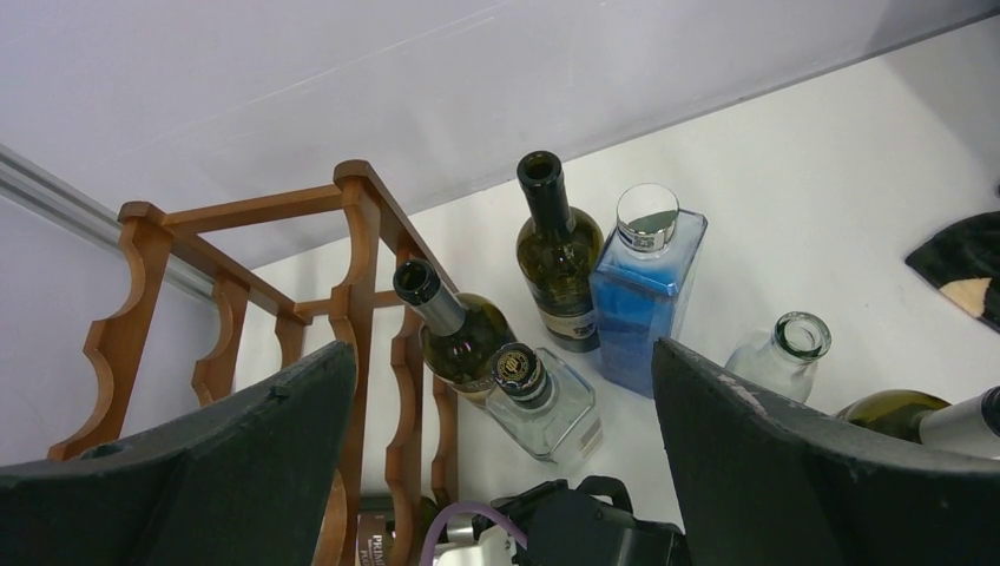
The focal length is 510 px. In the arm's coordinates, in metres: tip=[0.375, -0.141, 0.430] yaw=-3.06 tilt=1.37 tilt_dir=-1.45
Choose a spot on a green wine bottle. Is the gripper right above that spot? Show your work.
Green wine bottle: pixel (905, 413)
Where the gripper would land: (595, 492)
Error right in the image: about 0.200 m
Error up in the image: about 0.018 m
Image right, in the arm's axes = (cos(yaw), sin(yaw)) = (cos(-3.06), sin(-3.06)) = (-0.997, -0.082)
Image up, in the arm's axes = (-sin(yaw), cos(yaw)) = (0.082, -0.997)
Move = error right * image right + error up * image up = 0.200 * (-0.997, -0.082) + 0.018 * (0.082, -0.997) = (-0.198, -0.034) m
Target = tip + move = (0.375, -0.141) + (-0.198, -0.034) = (0.177, -0.175) m
Length of the move = sqrt((-0.198)^2 + (-0.034)^2) = 0.201 m
Lined up (within 0.02 m)? 0.201 >= 0.02, so no
